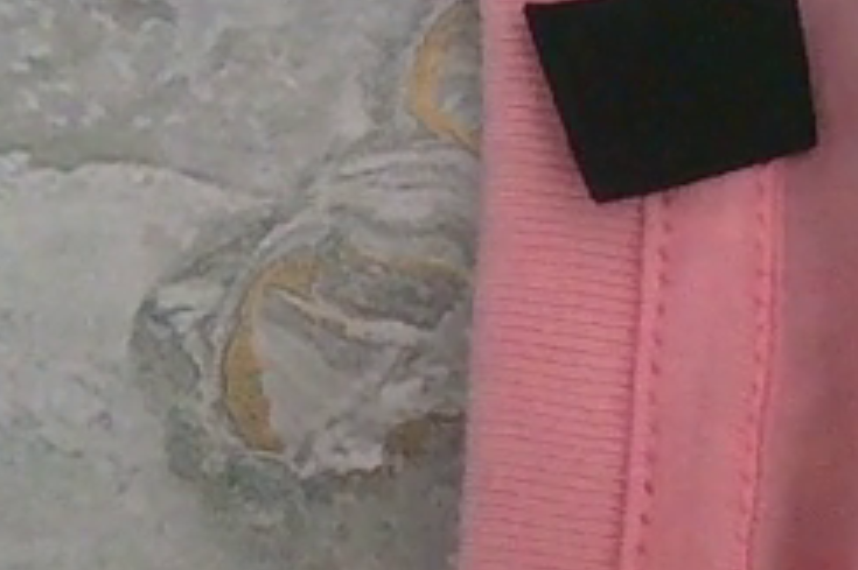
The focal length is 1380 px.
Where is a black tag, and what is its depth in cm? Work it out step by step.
Location: (674, 68)
Edge pixels: (559, 108), (802, 42)
Apparent span = sqrt((802 - 559)**2 + (108 - 42)**2) = 252 px
Physical span ~ 1.9 cm
Distance = focal length * physical span / apparent span = 1380 * 1.9 / 252 = 10.4 cm
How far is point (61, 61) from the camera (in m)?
0.10
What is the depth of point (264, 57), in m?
0.10
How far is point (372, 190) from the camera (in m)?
0.10
